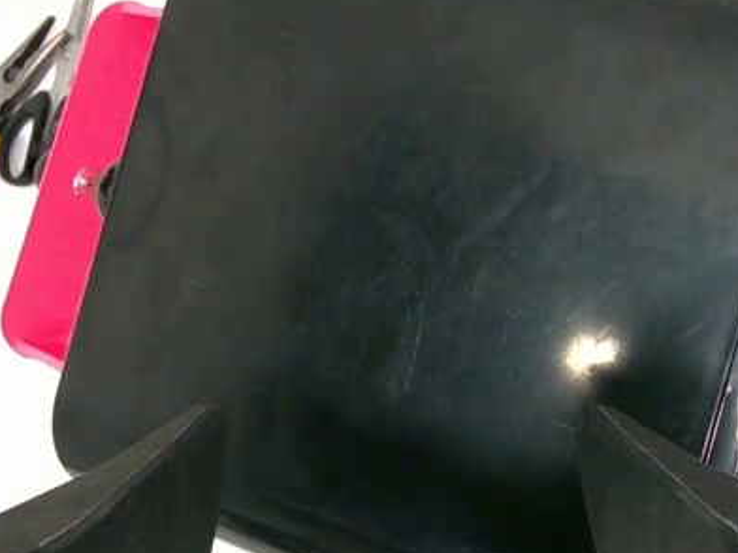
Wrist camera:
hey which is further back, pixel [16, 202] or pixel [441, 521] pixel [16, 202]
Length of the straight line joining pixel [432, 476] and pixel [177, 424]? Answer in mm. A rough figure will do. about 74mm
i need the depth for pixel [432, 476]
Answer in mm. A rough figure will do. about 182mm
